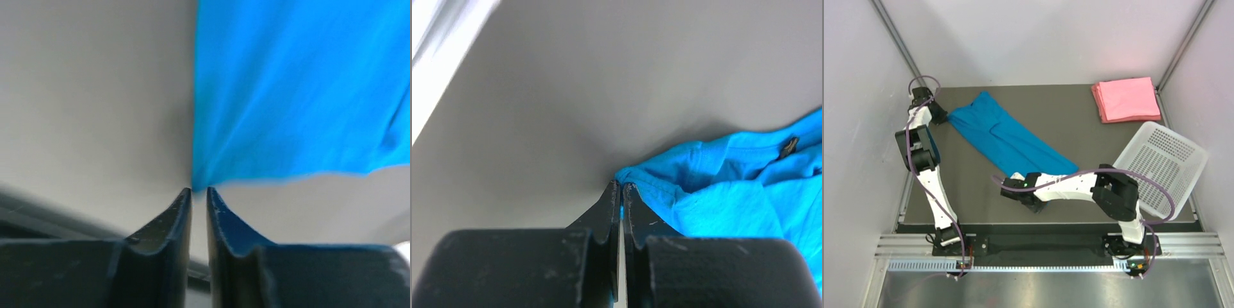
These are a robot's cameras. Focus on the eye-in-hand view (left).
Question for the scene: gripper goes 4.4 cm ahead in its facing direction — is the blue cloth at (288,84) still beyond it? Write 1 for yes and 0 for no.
0
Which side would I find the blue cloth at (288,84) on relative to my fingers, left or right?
I'd say right.
